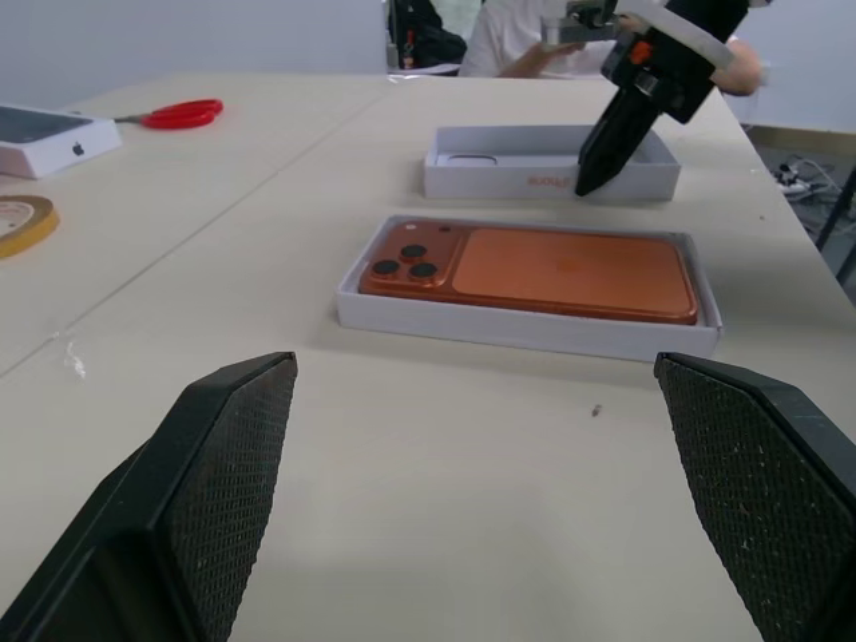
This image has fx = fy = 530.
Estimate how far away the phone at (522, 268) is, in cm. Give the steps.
Actual size ≈ 15.3 cm
Edges: (374, 254), (691, 284)
Size in pixels = √((691 - 374)² + (284 - 254)²) = 318 px
Distance = focal length × actual size / size in pixels = 530 × 15.3 / 318 = 25.5 cm
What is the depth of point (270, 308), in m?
0.275
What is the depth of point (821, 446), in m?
0.064
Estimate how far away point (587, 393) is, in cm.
21.5
